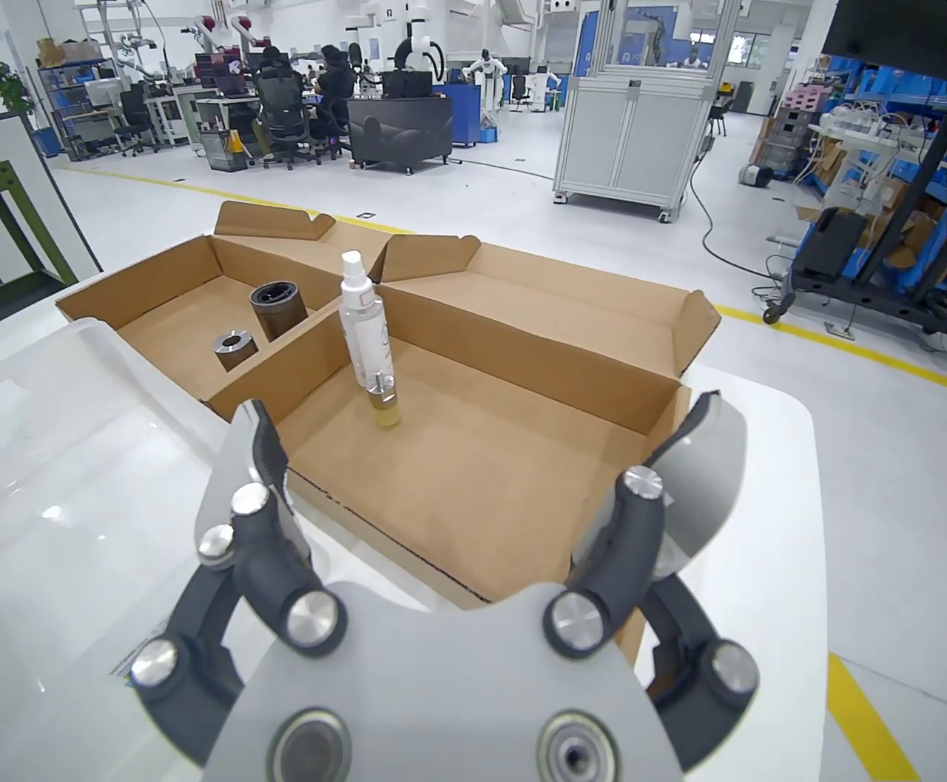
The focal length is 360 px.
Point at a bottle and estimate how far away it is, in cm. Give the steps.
Position in the image: (362, 332)
Endpoints: (346, 252), (376, 373)
Size in pixels = √((376 − 346)² + (373 − 252)²) = 125 px
Actual size ≈ 11.6 cm
Depth = focal length × actual size ÷ size in pixels = 360 × 11.6 ÷ 125 = 33.4 cm
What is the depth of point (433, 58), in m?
3.438
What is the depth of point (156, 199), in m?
3.031
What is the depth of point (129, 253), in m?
2.174
